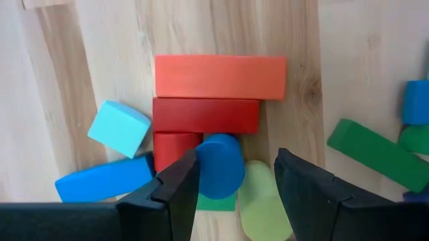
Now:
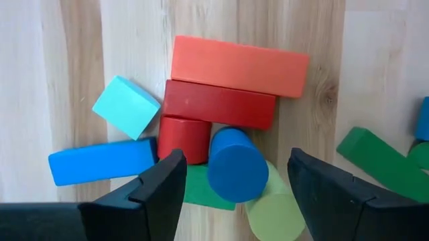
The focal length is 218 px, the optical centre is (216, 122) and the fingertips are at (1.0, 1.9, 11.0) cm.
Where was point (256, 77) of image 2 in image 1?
[238, 85]
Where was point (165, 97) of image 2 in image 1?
[153, 115]
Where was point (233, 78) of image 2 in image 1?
[216, 89]
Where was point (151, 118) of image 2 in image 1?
[144, 135]
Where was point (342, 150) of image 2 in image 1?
[332, 142]
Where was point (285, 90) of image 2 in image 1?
[268, 93]
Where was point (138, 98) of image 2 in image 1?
[128, 119]
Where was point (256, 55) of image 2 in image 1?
[235, 64]
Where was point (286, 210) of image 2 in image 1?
[276, 210]
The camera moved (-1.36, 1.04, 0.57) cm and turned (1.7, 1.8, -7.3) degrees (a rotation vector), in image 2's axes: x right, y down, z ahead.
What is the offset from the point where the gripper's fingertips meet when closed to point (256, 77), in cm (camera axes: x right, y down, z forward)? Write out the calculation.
Same point in image 1: (238, 85)
Lens distortion: small
Corrected for the turn = (238, 85) rotated by (-1.7, -1.8, 7.3) degrees = (235, 94)
Disparity in x = 235 - 256 = -21 px
Pixels from centre = 235 - 216 = 19 px
Depth = (focal length * move right - pixels from centre * move ahead) / disparity = (218 * (-1.36) - 19 * 0.57) / (-21) = (-296.48 - 10.83) / (-21) = -307.31 / (-21) = 14.6 cm
Right of the camera = (x - centre x) * depth / focal length = (256 - 216) * 14.6 / 218 = 2.7 cm
Down from the camera = (y - centre y) * depth / focal length = (77 - 122) * 14.6 / 218 = -3.0 cm
From the fingertips = (right, down, depth) - fingertips = (2.7, -3.0, 14.6) - (1.0, 1.9, 11.0) = (1.7, -4.9, 3.6) cm
Between the fingers? no
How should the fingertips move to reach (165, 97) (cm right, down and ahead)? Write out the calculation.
Same point in image 1: (153, 115)
Lens distortion: small
Corrected for the turn = (153, 115) rotated by (-1.7, -1.8, 7.3) degrees = (147, 113)
Disparity in x = 147 - 165 = -18 px
Pixels from centre = 147 - 216 = -69 px
Depth = (focal length * move right - pixels from centre * move ahead) / disparity = (218 * (-1.36) - (-69) * 0.57) / (-18) = (-296.48 - (-39.33)) / (-18) = -257.15 / (-18) = 14.3 cm
Right of the camera = (x - centre x) * depth / focal length = (165 - 216) * 14.3 / 218 = -3.3 cm
Down from the camera = (y - centre y) * depth / focal length = (97 - 122) * 14.3 / 218 = -1.6 cm
From the fingertips = (right, down, depth) - fingertips = (-3.3, -1.6, 14.3) - (1.0, 1.9, 11.0) = (-4.3, -3.5, 3.3) cm
Between the fingers? no
